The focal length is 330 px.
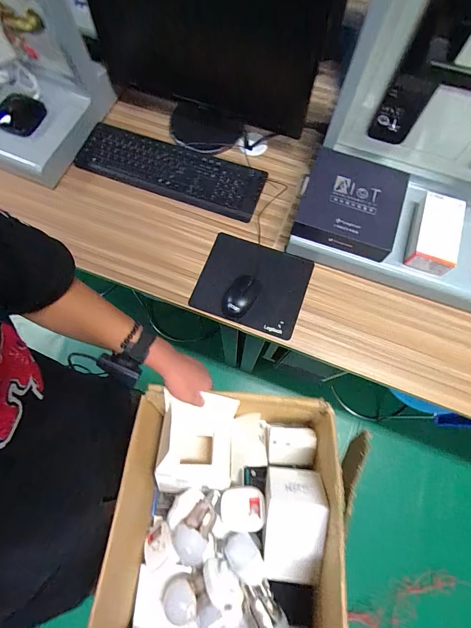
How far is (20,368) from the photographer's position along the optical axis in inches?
10.27

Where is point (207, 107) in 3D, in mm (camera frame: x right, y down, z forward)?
(-69, -516, 813)

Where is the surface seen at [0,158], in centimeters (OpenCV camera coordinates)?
(-57.4, -38.1, 79.8)

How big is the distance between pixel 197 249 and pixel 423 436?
1.287 meters

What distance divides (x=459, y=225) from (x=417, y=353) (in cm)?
28.6

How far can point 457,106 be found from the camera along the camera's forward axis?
0.596 metres

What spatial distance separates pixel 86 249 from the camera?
0.776 m

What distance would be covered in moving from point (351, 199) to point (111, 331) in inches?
21.37

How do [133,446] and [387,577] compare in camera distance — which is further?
[387,577]

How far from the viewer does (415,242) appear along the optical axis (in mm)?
663

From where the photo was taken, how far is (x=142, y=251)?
0.765 metres

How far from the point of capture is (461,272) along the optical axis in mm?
698

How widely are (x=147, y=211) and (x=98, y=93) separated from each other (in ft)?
1.042

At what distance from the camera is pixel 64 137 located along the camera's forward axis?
84.8cm

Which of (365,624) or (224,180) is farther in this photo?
(365,624)

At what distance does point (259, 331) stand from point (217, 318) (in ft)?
0.317

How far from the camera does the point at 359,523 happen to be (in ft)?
4.570

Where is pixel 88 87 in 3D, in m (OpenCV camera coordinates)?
(-0.356, -0.549, 0.788)

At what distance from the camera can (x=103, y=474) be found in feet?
1.416

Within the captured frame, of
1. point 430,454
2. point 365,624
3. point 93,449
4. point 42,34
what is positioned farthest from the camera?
point 430,454

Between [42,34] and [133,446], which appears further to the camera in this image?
[42,34]

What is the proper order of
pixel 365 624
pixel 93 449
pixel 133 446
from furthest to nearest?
pixel 365 624 > pixel 133 446 > pixel 93 449

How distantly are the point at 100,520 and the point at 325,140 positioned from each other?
832 mm
